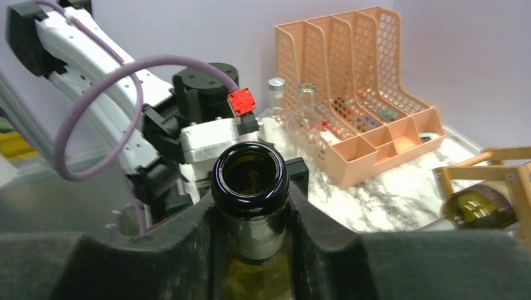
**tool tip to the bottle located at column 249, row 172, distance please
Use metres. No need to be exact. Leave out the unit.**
0.04

